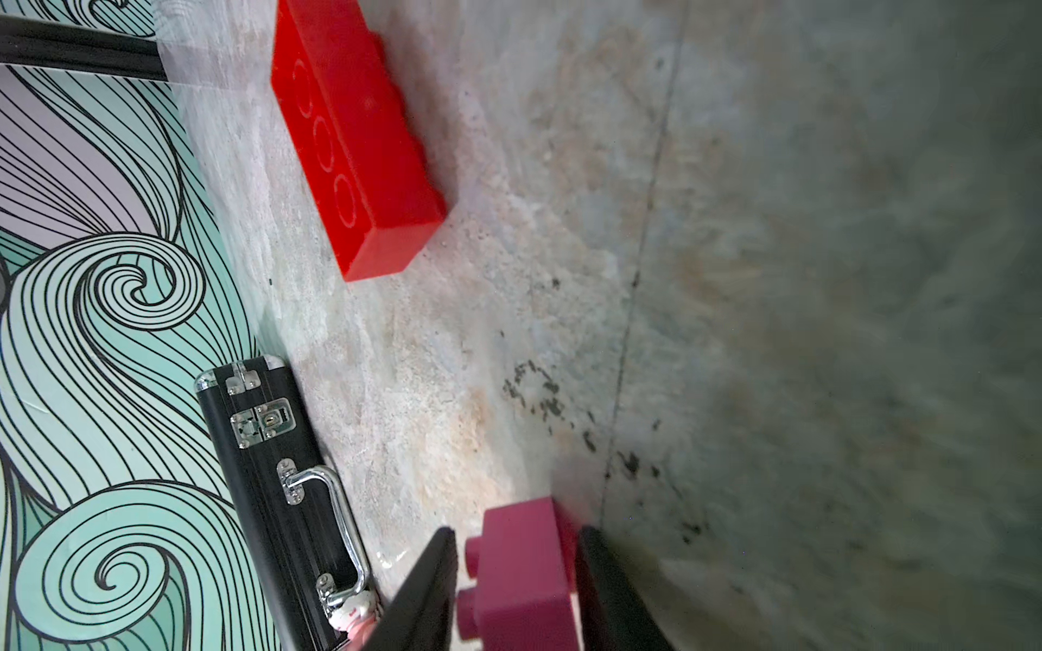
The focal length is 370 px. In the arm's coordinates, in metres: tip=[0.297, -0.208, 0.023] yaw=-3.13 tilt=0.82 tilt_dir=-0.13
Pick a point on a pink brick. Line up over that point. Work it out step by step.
Pink brick: pixel (518, 568)
Going straight down, the gripper lands at: (514, 538)
Error right in the picture ≈ 0.012 m
Error up in the picture ≈ 0.010 m (as if seen from straight overhead; perspective puts the point's pixel below the landing spot)
Picture right, in the arm's axes = (cos(yaw), sin(yaw)) = (cos(-3.13), sin(-3.13)) = (-1.000, -0.012)
Picture up, in the arm's axes = (-sin(yaw), cos(yaw)) = (0.012, -1.000)
Move = error right × picture right + error up × picture up = 0.012 × (-1.000, -0.012) + 0.010 × (0.012, -1.000) = (-0.012, -0.010) m
Goal = tip + move = (0.297, -0.208) + (-0.012, -0.010) = (0.285, -0.218) m
Distance to move = √((-0.012)² + (-0.010)²) = 0.016 m
Lined up before the move (within 0.02 m)? 0.016 < 0.02, so yes
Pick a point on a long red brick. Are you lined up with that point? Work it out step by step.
Long red brick: pixel (360, 141)
Going straight down, the gripper lands at: (514, 538)
Error right in the picture ≈ -0.046 m
Error up in the picture ≈ 0.091 m
Picture right, in the arm's axes = (cos(yaw), sin(yaw)) = (cos(-3.13), sin(-3.13)) = (-1.000, -0.012)
Picture up, in the arm's axes = (-sin(yaw), cos(yaw)) = (0.012, -1.000)
Move = error right × picture right + error up × picture up = -0.046 × (-1.000, -0.012) + 0.091 × (0.012, -1.000) = (0.047, -0.090) m
Goal = tip + move = (0.297, -0.208) + (0.047, -0.090) = (0.344, -0.298) m
Distance to move = √(0.047² + (-0.090)²) = 0.102 m
Lined up (within 0.02 m)? 0.102 ≥ 0.02, so no
